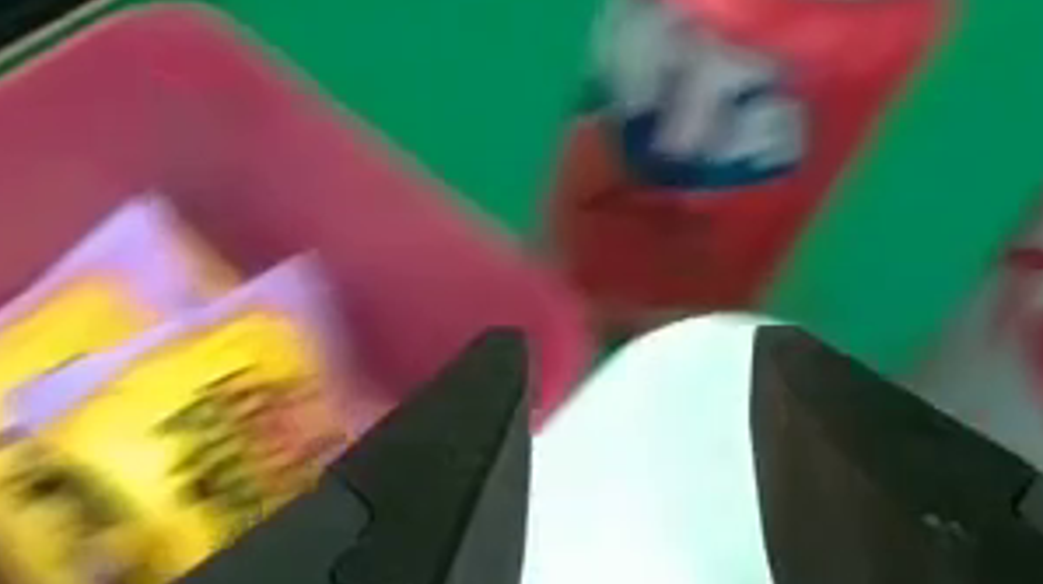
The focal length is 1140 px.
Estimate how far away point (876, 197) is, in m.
0.337
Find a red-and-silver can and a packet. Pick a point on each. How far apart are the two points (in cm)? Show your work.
Red-and-silver can: at (778, 12), depth ~ 20.1 cm
Packet: at (141, 274), depth ~ 25.7 cm
Gap in the image plane ~ 14.0 cm
Depth gap = 25.7 - 20.1 = 5.6 cm
Distance = sqrt(gap in the image plane**2 + depth gap**2) = sqrt(14.0**2 + 5.6**2) = 15.1 cm
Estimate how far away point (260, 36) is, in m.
0.338
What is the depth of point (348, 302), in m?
0.254
